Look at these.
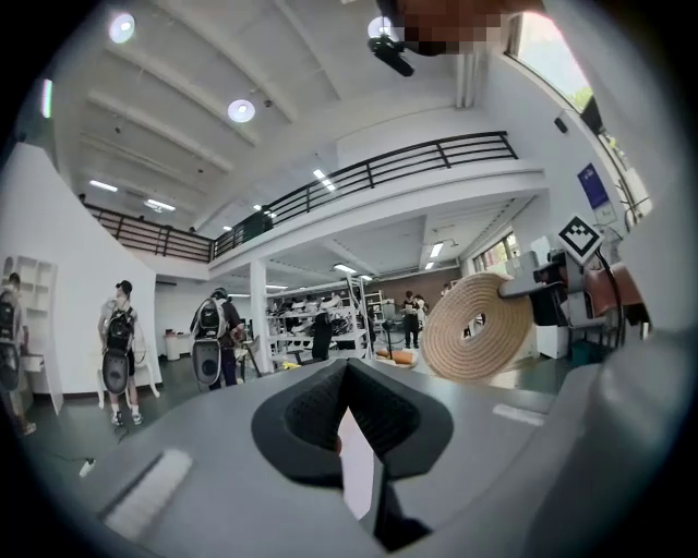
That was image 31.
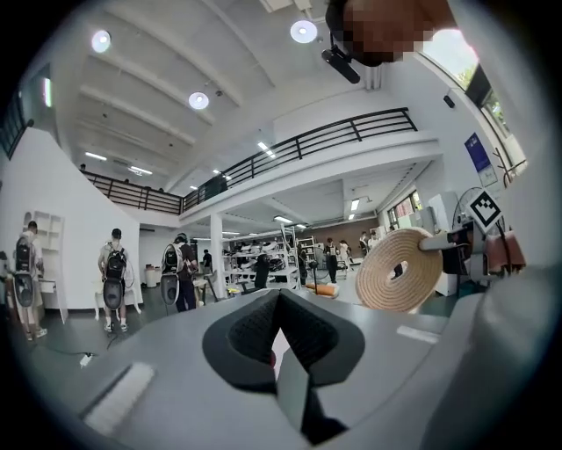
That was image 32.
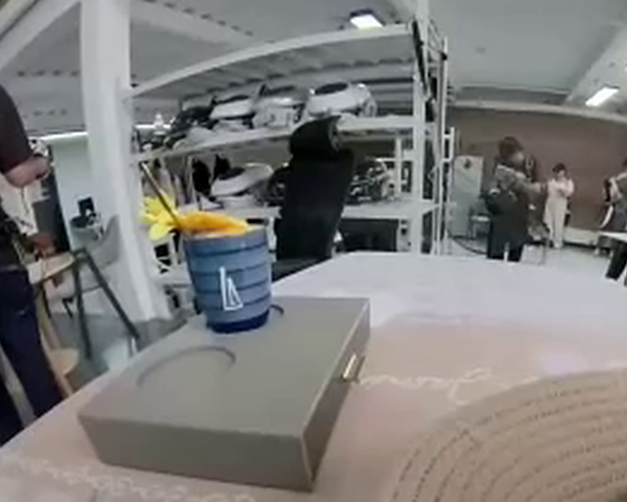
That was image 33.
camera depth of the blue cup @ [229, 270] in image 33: 1.1 ft
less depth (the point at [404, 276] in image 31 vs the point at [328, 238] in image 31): the point at [328, 238] in image 31
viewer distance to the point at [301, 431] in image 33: 0.6 ft
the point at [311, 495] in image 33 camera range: 0.6 ft
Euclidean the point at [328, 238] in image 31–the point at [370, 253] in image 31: 7.2 ft
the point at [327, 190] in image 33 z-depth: 5.0 ft
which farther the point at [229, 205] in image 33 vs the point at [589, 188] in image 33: the point at [589, 188] in image 33
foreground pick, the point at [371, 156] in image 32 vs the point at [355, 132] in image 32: the point at [371, 156] in image 32
